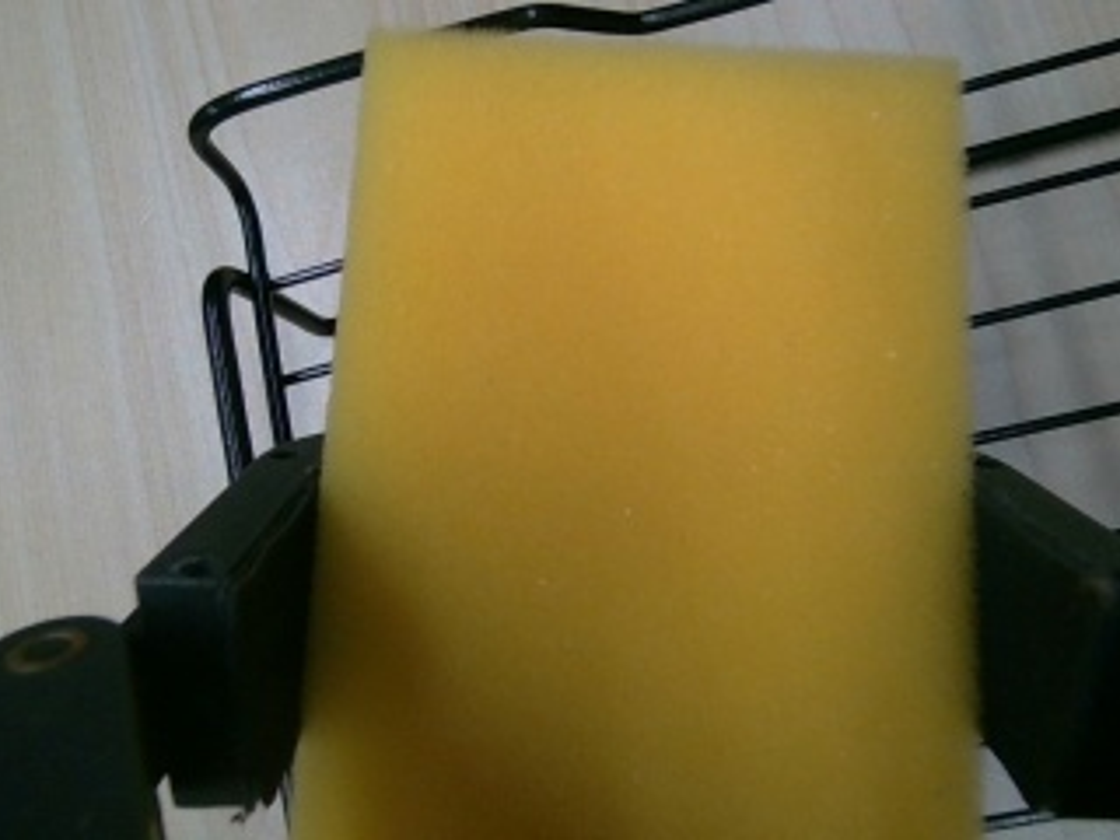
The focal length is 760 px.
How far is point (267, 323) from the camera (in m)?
0.121
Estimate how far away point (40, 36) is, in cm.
18.7
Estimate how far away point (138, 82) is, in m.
0.181
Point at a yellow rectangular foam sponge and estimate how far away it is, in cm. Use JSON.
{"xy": [652, 439], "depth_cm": 7.4}
